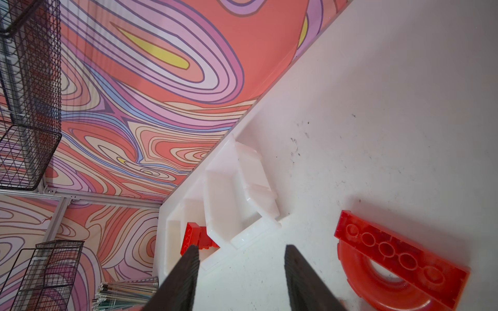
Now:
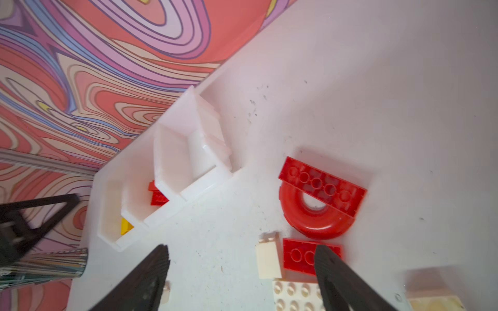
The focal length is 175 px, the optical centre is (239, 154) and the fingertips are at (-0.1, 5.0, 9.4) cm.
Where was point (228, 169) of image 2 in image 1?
[275, 217]
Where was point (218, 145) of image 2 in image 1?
[262, 193]
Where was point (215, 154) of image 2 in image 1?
[260, 206]
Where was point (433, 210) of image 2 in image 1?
out of view
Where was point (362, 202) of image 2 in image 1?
[464, 288]
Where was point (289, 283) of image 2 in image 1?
out of view
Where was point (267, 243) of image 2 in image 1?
out of view
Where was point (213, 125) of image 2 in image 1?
[255, 169]
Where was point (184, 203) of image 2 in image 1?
[235, 250]
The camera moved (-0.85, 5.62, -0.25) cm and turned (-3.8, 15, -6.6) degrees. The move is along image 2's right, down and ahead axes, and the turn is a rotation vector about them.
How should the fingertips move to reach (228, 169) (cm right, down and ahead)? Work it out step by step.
In image 1: (275, 217)
Lens distortion: small
With the camera's turn undone = (275, 217) rotated by (3.8, -15, 6.6) degrees = (222, 204)
Disparity in y = 204 - 169 = 35 px
Pixels from centre = 204 - 154 = 50 px
Depth = (focal length · move down - pixels from centre · move ahead) / disparity = (175 · 5.62 - 50 · (-0.25)) / 35 = (983.5 - (-12.5)) / 35 = 996 / 35 = 28.5 cm
Right of the camera ≈ -1.7 cm
Down from the camera ≈ 2.2 cm
From the fingertips = (right, down, depth) - fingertips = (-1.7, 2.2, 28.5) - (-0.1, 5.0, 9.4) = (-1.6, -2.8, 19.1) cm
If I closed now, would that point be between the fingertips? no
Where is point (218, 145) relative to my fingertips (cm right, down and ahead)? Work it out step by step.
In image 1: (262, 193)
Lens distortion: small, but non-square pixels can throw off triangulation
Depth ≈ 29.3 cm
Right of the camera = (x - centre x) · depth / focal length = (218 - 239) · 29.3 / 175 = -3.5 cm
Down from the camera = (y - centre y) · depth / focal length = (145 - 154) · 29.3 / 175 = -1.5 cm
From the fingertips = (right, down, depth) - fingertips = (-3.5, -1.5, 29.3) - (-0.1, 5.0, 9.4) = (-3.4, -6.5, 19.9) cm
If I closed now, would that point be between the fingertips? no
